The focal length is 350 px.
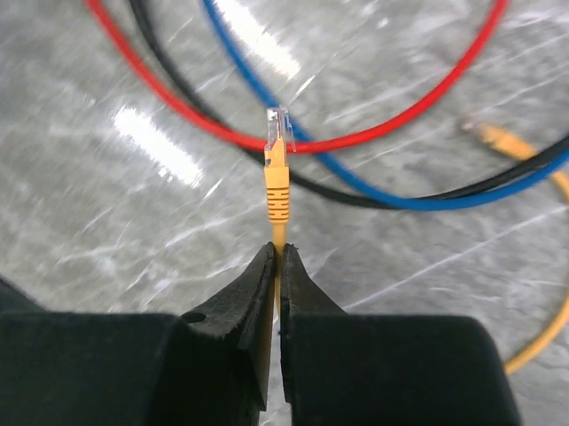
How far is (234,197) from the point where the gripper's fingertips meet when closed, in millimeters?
64

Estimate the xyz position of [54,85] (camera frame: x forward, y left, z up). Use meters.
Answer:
(0.186, 0.127, 0.068)

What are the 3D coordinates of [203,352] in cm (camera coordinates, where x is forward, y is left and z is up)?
(4.4, 1.1, -1.8)

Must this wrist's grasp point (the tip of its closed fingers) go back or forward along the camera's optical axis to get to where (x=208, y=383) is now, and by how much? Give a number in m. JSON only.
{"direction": "back", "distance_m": 0.102}

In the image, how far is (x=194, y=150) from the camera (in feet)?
0.64

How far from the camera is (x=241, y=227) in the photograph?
0.20m

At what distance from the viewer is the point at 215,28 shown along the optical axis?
0.18 meters

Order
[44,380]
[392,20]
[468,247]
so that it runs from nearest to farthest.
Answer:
[44,380] → [392,20] → [468,247]

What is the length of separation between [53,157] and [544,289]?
30.4 cm

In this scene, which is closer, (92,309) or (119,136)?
(119,136)

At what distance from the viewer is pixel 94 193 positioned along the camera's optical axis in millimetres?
198

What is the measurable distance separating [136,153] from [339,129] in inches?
4.48

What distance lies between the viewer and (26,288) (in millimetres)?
209

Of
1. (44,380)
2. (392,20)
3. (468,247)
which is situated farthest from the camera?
(468,247)

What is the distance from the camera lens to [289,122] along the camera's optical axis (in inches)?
7.58

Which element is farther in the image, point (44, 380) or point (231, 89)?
point (231, 89)

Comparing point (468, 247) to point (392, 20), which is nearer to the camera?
point (392, 20)

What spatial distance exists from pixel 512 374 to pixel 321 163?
190mm

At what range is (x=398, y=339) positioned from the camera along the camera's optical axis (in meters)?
0.03

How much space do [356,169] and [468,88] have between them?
0.07 meters

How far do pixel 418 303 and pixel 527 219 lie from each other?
0.08 m

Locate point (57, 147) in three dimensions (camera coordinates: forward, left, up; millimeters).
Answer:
(192, 130, 35)

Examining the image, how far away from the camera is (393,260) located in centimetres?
21.1

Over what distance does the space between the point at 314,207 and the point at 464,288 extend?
0.11 meters

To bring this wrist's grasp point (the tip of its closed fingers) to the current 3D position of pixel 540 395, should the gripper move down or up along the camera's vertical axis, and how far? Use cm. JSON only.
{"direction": "down", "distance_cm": 10.6}

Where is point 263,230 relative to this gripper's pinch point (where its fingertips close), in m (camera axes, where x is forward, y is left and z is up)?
(0.056, 0.011, 0.007)

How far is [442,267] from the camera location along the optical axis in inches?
8.36
